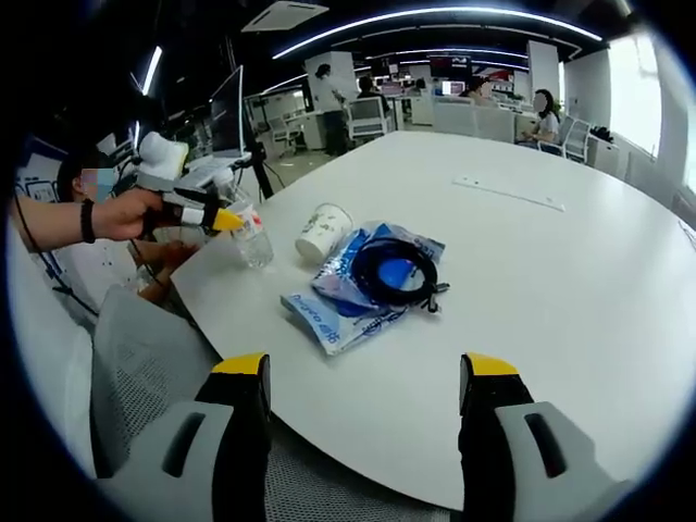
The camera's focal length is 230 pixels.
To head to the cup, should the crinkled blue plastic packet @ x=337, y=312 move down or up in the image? Up
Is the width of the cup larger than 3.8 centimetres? Yes
